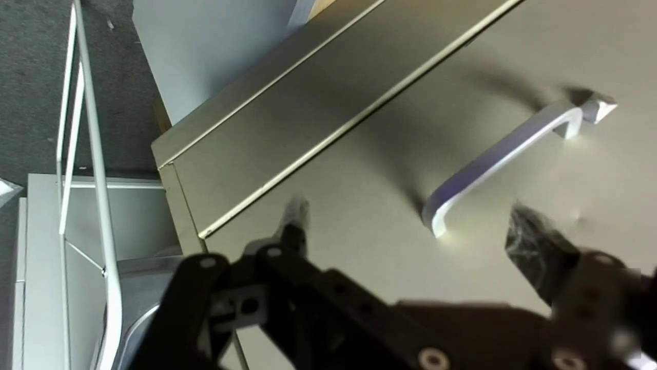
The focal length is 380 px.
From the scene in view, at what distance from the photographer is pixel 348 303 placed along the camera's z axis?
0.086m

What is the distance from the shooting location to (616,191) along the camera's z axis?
18.8 centimetres

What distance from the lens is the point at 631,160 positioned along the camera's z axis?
0.629 feet

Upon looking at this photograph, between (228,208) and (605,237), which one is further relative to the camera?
(228,208)

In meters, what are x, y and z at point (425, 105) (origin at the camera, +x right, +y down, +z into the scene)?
(0.063, -0.054, 0.251)

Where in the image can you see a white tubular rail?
(97,154)

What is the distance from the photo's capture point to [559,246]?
0.125 m

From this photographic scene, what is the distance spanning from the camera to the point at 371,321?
80 mm

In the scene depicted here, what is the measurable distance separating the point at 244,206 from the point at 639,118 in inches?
9.45

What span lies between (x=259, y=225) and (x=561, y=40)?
226 mm

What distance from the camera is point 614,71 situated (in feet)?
0.704

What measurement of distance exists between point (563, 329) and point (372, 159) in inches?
7.06

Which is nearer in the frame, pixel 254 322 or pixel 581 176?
pixel 254 322

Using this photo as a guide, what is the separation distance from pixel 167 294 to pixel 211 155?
0.221m

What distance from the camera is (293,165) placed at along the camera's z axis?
0.266 m

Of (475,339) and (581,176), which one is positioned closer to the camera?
(475,339)

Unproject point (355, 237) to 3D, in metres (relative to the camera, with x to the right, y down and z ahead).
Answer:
(0.015, 0.031, 0.229)

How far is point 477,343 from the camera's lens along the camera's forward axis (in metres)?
0.083
